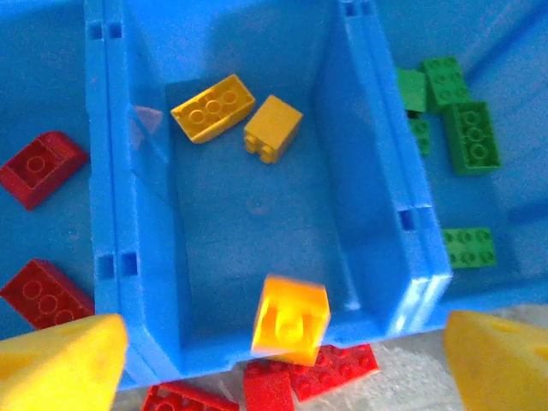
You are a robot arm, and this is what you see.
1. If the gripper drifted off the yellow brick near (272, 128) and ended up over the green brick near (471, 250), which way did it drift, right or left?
right
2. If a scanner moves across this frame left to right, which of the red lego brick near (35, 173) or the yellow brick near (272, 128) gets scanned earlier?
the red lego brick
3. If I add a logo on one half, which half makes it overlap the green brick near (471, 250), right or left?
right
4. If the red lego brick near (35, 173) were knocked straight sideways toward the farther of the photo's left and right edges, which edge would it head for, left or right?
right
